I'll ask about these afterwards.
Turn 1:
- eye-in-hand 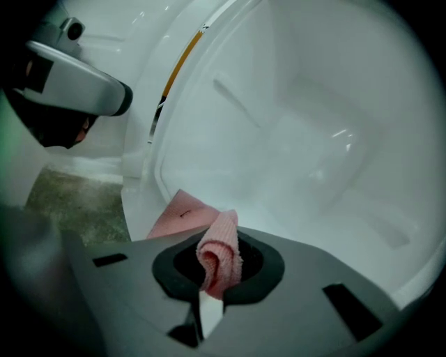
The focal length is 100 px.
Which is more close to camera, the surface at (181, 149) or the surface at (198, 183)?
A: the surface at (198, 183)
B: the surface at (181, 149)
B
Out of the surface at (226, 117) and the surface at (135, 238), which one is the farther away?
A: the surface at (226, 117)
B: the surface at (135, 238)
A
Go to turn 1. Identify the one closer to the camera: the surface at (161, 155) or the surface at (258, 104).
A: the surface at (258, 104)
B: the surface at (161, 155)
B
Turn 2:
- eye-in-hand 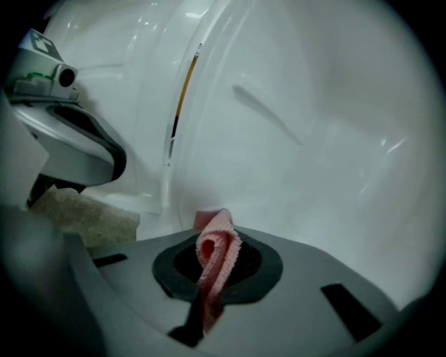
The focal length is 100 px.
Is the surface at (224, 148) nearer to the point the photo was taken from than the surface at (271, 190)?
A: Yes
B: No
A
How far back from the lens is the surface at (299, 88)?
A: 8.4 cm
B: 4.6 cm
A
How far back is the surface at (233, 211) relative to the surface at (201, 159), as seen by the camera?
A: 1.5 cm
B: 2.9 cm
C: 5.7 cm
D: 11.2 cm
C
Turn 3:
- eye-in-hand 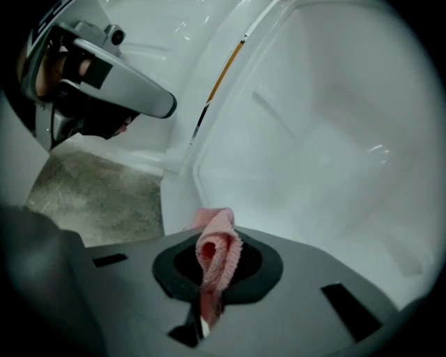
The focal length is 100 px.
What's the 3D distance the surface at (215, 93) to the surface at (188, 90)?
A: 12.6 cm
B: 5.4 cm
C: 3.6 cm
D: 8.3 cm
C
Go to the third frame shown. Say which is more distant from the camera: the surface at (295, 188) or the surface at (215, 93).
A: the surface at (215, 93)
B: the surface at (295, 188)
B
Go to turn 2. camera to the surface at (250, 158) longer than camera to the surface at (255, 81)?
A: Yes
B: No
A
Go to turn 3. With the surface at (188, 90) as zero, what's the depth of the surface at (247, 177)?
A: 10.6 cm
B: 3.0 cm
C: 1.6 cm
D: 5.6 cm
A
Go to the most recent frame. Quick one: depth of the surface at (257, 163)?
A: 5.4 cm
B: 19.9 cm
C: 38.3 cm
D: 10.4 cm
B
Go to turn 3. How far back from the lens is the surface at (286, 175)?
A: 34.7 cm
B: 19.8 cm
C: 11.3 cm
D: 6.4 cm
B
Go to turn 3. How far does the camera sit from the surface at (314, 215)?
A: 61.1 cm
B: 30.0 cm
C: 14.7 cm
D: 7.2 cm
C
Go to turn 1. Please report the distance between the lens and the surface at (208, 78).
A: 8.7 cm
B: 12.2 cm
A
